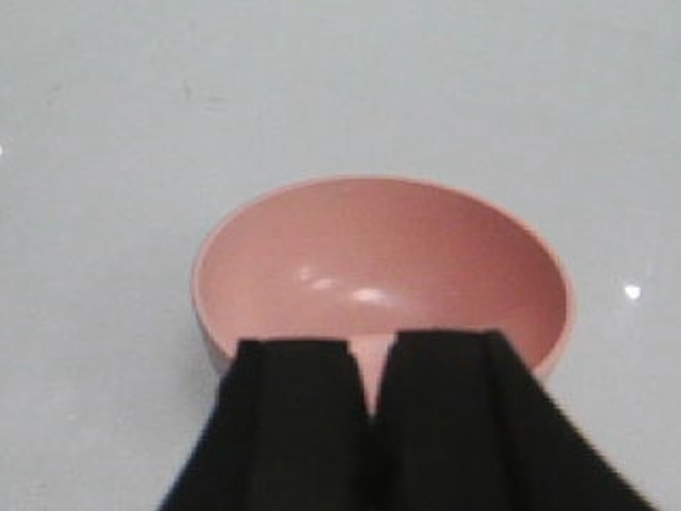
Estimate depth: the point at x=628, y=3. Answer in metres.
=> The depth is 0.751 m.
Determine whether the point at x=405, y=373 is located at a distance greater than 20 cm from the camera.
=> Nope
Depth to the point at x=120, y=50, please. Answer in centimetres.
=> Its depth is about 64.1 cm.
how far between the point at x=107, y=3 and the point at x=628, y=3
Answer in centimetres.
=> Somewhere around 37.3 cm.
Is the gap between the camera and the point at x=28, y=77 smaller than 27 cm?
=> Nope
